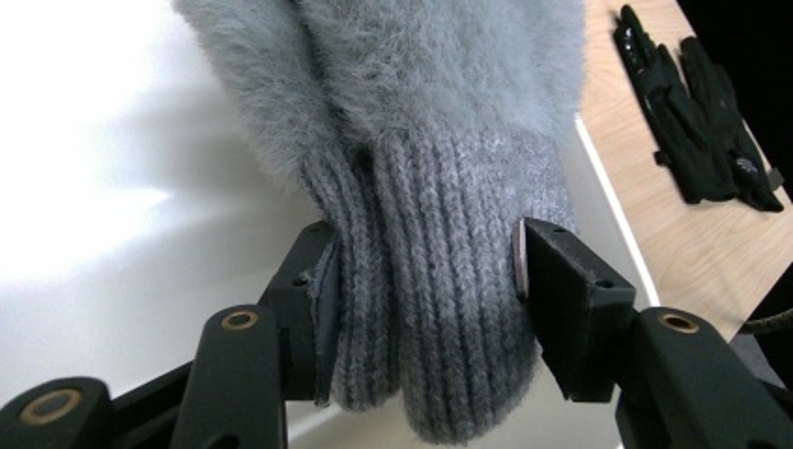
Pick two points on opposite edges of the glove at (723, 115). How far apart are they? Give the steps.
True size ≈ 22.2 cm
Edges: (687, 38), (768, 210)
Size in pixels = √((768 − 687)² + (210 − 38)²) = 190 px
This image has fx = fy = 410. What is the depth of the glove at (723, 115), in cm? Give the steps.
Depth = focal length × true size / size in pixels = 410 × 22.2 / 190 = 47.9 cm
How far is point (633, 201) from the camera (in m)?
0.324
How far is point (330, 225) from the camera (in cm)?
9.2
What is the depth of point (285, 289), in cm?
7.1
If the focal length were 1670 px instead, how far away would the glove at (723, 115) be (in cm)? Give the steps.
Depth = focal length × true size / size in pixels = 1670 × 22.2 / 190 = 195.1 cm
